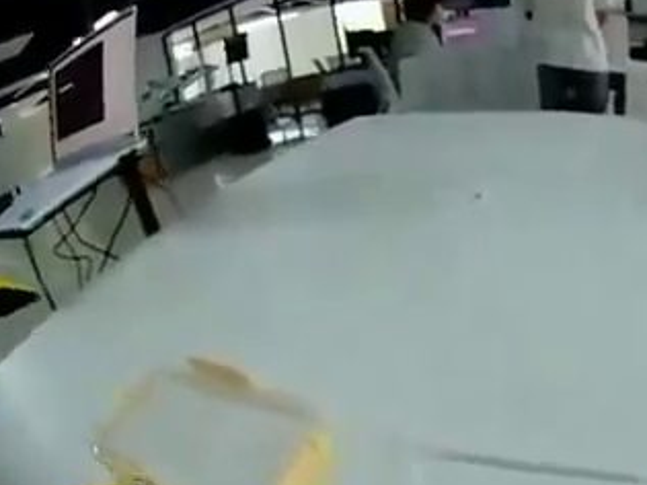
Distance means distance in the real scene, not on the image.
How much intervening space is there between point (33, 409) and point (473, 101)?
4.538 feet

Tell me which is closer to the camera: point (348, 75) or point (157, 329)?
point (157, 329)

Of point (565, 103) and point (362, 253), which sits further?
point (565, 103)

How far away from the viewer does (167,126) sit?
498.1 centimetres

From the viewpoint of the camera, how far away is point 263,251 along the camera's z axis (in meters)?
0.52

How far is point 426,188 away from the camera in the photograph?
58.5 centimetres

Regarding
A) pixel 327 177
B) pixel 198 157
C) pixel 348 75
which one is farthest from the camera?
pixel 198 157

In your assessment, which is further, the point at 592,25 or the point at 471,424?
the point at 592,25

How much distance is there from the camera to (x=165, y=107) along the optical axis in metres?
5.31

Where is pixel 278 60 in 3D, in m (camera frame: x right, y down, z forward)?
(-0.607, -2.226, 4.993)

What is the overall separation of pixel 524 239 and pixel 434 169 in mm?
274

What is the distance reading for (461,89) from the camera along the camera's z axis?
1.32m

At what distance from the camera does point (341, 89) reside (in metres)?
4.42

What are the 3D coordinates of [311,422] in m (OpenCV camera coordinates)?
(-0.010, 0.113, 0.261)

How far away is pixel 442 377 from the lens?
0.875 feet

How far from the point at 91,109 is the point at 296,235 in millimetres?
522

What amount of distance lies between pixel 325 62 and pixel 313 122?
738 millimetres

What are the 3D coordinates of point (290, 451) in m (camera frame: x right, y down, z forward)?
(-0.023, 0.125, 0.243)

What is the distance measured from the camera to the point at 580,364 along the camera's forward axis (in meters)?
0.24

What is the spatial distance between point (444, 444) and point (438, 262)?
210 millimetres

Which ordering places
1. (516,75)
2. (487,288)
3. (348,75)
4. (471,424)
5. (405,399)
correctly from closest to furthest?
(471,424)
(405,399)
(487,288)
(516,75)
(348,75)

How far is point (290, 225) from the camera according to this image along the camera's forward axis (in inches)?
22.62

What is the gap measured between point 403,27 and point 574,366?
268.5 centimetres
